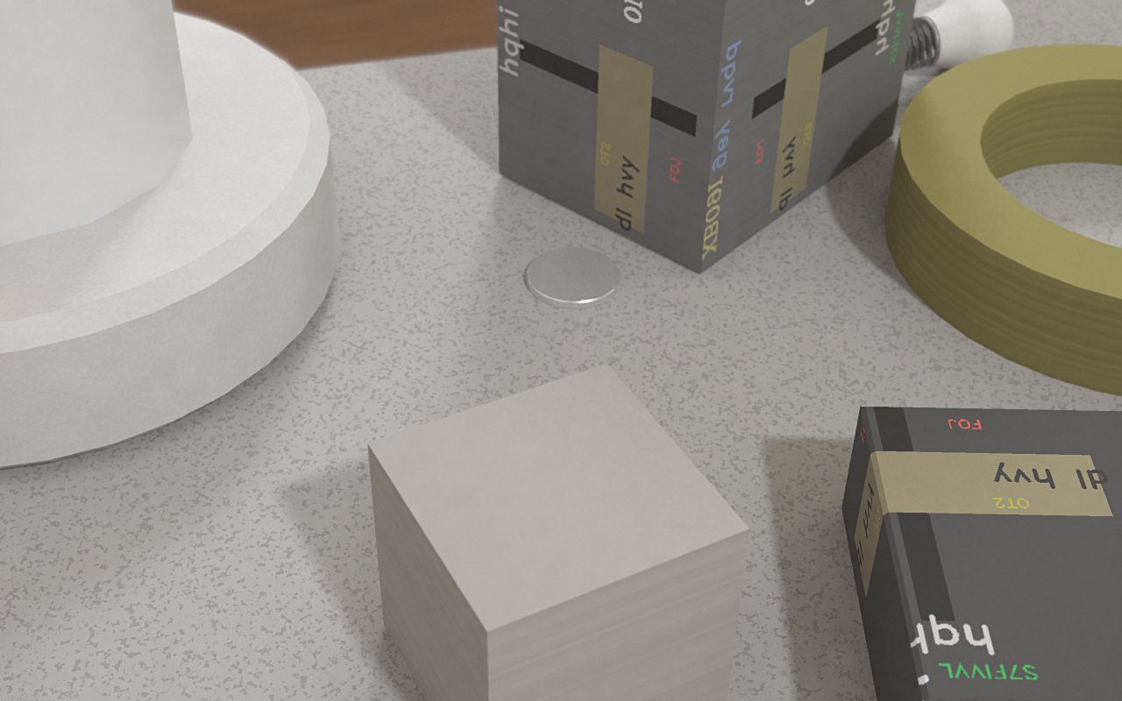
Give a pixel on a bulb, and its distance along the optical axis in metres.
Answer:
(959,33), 0.409 metres

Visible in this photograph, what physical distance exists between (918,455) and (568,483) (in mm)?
67

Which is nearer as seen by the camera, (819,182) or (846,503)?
(846,503)

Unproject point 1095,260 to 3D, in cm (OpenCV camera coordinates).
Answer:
(11.0, -1.9, 31.4)

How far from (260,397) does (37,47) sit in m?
0.082

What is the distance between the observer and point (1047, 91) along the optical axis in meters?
0.373

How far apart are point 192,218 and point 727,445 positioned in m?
0.115

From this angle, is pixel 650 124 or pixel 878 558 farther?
pixel 650 124

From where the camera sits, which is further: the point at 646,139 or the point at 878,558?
the point at 646,139

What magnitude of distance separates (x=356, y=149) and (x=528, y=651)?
0.202 metres

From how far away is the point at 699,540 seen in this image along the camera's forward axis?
0.224 metres

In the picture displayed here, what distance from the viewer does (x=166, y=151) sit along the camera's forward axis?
0.313m

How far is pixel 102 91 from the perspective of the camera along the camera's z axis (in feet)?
0.951

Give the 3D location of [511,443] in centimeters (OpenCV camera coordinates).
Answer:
(-0.8, 1.5, 24.0)

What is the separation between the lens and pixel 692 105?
0.325 meters

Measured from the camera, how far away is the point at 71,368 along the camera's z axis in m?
0.282

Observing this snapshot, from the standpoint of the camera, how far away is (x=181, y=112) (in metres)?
0.318

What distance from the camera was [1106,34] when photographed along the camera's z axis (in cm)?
44.4
